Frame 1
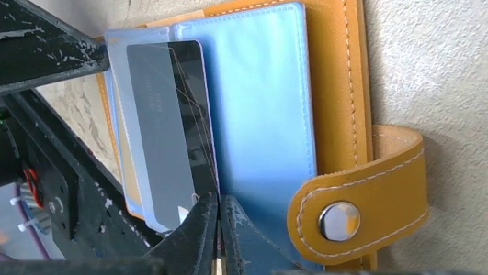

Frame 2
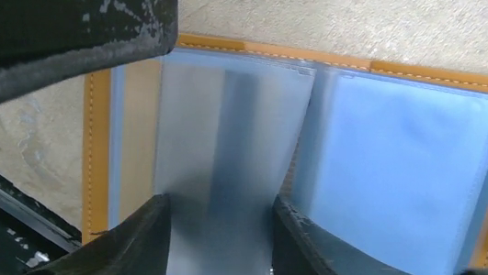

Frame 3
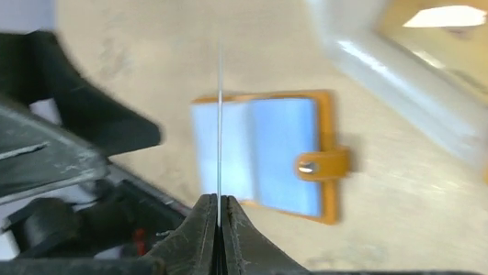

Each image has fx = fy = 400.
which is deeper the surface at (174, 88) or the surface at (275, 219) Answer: The surface at (174, 88)
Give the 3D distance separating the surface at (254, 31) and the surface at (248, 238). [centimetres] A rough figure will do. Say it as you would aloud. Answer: Twenty-seven centimetres
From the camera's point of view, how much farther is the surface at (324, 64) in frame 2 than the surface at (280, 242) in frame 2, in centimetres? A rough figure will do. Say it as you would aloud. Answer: Five centimetres
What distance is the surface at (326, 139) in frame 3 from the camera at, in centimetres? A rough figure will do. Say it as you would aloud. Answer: Thirty centimetres
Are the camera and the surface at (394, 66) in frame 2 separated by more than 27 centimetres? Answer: No
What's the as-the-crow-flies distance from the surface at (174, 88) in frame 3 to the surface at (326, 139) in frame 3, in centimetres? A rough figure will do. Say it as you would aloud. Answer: Twenty centimetres
